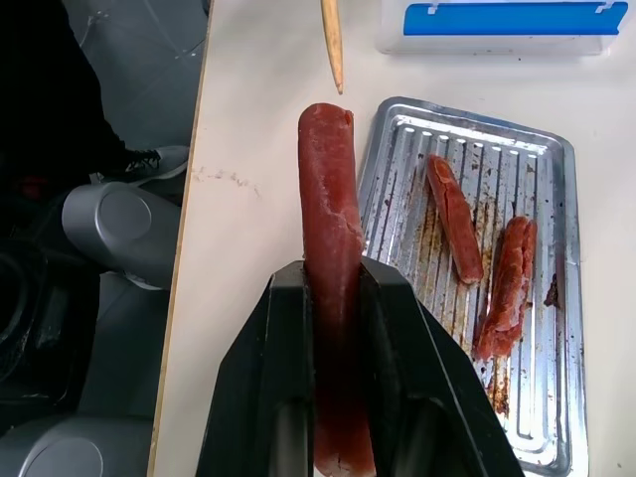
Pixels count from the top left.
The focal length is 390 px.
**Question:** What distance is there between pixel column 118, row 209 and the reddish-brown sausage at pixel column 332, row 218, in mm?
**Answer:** About 359 millimetres.

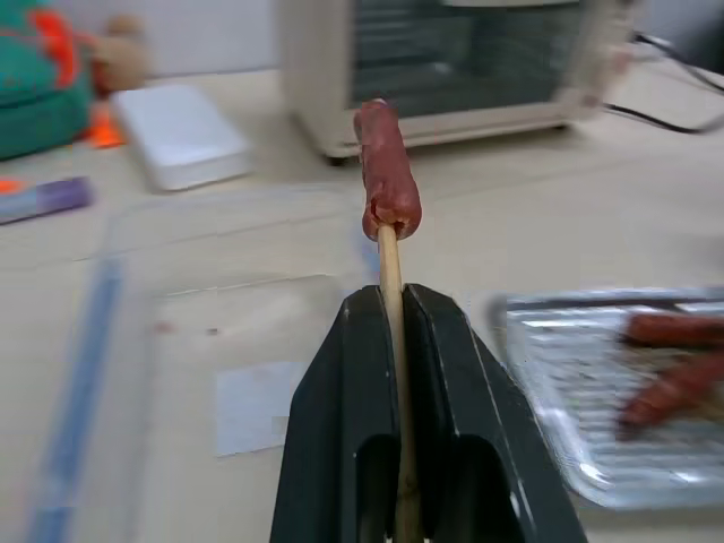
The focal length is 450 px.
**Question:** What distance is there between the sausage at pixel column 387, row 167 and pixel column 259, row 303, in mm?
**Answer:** About 178 millimetres.

